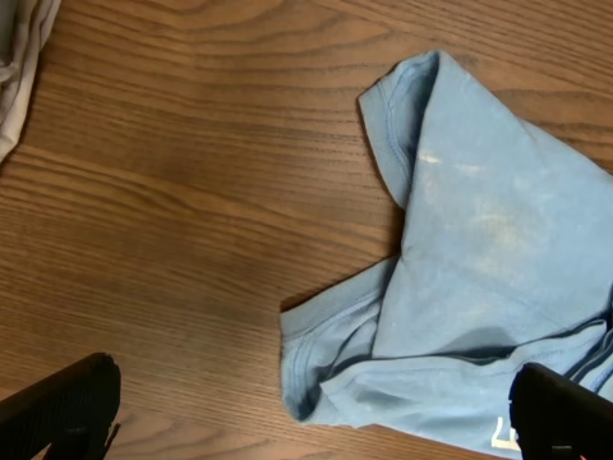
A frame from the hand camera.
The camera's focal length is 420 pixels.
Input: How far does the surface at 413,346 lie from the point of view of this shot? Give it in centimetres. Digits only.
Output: 26
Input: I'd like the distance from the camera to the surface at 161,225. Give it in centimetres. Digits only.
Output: 26
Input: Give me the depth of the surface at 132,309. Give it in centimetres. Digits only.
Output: 27
